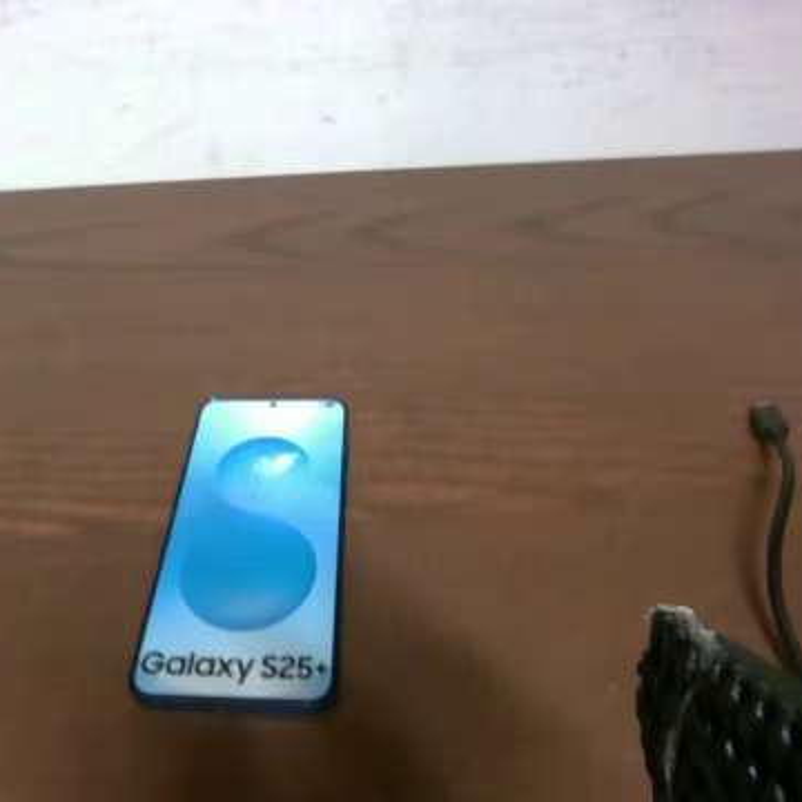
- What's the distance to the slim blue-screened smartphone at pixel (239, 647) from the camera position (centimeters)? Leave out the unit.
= 27.0
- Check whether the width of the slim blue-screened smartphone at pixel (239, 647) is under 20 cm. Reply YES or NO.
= YES
